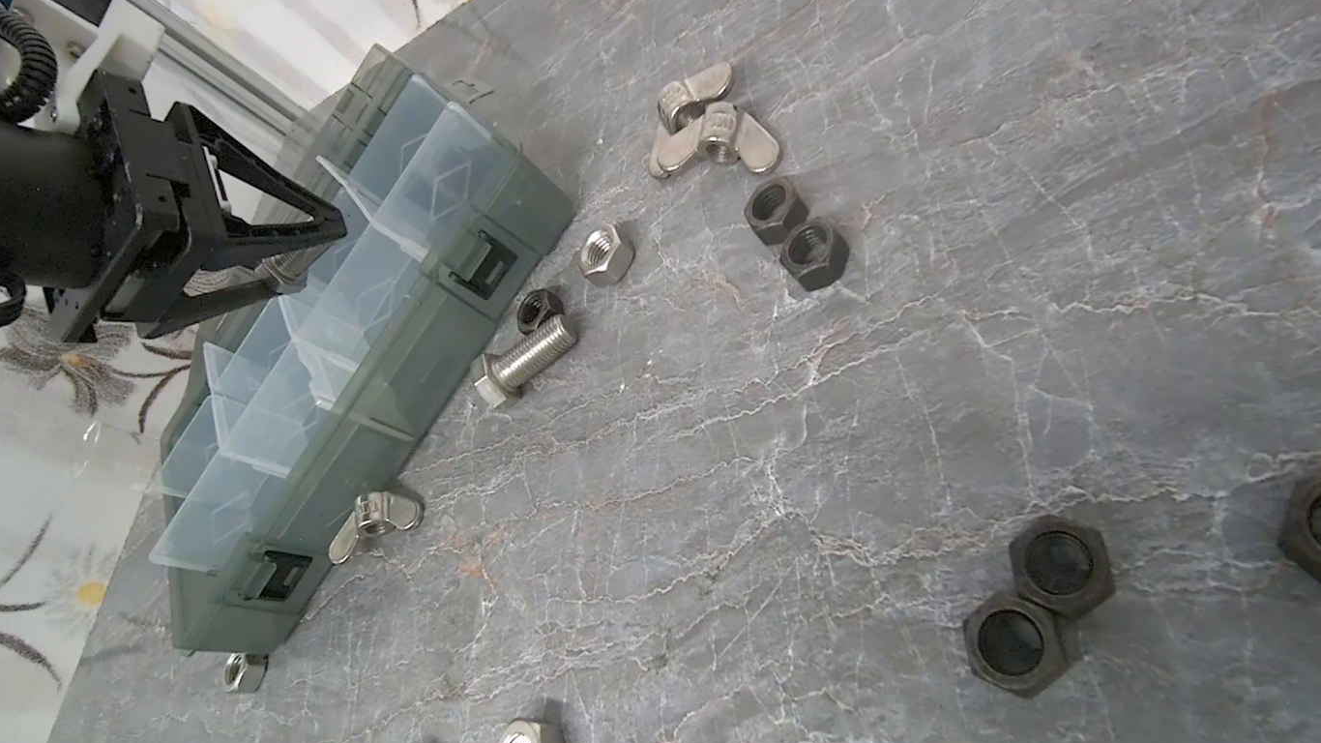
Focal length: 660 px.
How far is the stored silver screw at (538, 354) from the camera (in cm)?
29.5
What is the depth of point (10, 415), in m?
0.563
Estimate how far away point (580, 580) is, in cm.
25.7
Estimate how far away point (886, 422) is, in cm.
20.6
